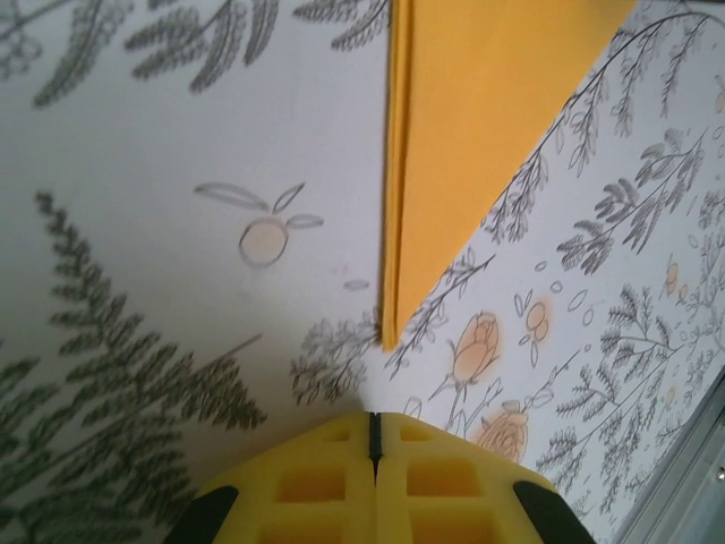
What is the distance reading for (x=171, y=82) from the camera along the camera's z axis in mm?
61

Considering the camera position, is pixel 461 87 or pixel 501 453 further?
pixel 501 453

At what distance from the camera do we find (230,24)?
64 mm

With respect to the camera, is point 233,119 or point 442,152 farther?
point 442,152

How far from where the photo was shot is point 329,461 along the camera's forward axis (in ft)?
0.231

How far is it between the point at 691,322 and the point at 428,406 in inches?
7.05

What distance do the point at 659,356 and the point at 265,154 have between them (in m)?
0.202

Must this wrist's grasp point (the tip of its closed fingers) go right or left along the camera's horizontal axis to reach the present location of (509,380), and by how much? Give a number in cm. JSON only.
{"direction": "right", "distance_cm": 3.9}

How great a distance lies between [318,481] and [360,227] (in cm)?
4.5

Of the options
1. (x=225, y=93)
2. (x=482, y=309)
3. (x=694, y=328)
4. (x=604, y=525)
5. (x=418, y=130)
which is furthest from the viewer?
(x=694, y=328)

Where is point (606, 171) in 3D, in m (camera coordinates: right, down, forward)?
(0.075, -0.032, 0.137)

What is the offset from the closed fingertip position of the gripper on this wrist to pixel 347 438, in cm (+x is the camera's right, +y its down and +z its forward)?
(-0.5, -0.4, -1.4)

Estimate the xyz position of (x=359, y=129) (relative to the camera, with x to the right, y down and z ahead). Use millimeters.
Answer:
(-1, -26, 81)

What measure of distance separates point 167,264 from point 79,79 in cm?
2.6

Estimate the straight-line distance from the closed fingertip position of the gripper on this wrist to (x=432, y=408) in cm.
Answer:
2.0

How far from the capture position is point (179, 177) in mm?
64

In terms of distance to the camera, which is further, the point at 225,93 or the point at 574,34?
the point at 574,34

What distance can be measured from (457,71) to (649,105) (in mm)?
96

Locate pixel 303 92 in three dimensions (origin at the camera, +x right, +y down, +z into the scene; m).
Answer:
(-0.011, -0.030, 0.073)

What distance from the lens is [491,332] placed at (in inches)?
4.59

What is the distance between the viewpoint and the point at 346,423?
0.084 metres

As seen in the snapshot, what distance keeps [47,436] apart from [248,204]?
0.142ft

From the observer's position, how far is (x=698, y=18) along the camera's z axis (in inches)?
6.15

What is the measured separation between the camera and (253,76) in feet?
0.222

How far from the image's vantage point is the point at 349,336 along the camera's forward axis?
0.290 feet

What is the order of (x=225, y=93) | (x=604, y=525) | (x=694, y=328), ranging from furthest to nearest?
(x=694, y=328) > (x=604, y=525) > (x=225, y=93)

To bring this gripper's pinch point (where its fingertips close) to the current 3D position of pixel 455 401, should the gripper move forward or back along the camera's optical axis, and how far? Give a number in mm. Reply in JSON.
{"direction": "forward", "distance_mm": 19}
